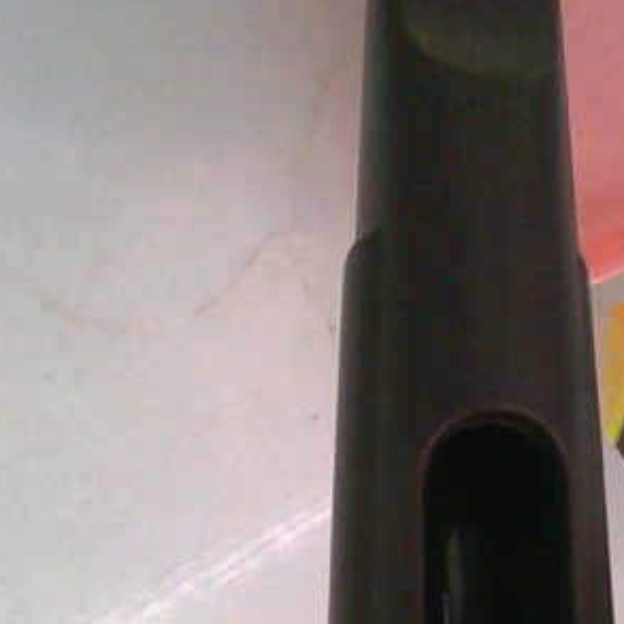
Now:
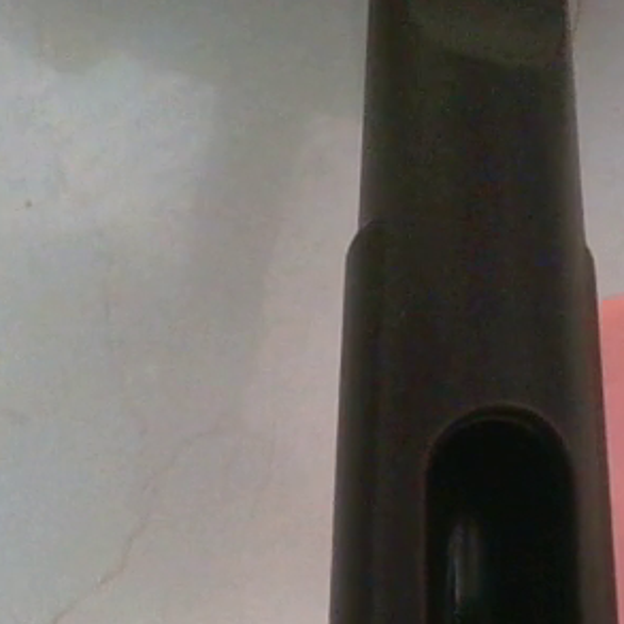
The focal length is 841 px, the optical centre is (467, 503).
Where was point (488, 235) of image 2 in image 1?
moved
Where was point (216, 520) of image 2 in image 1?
hidden
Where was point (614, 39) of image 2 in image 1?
out of view
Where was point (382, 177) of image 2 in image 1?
on the gripper
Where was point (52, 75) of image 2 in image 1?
out of view
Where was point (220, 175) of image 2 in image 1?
out of view
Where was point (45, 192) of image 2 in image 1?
out of view
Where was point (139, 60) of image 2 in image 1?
out of view
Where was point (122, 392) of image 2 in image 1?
out of view
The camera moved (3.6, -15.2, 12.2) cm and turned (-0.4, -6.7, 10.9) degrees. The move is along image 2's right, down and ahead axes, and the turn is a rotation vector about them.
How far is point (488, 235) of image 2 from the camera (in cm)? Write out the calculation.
Match in image 1: it moved, so can't triangulate
Depth by eye ≈ 7.5 cm
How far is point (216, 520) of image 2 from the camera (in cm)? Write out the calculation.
Match in image 1: hidden, so can't triangulate
Depth by eye ≈ 14.9 cm
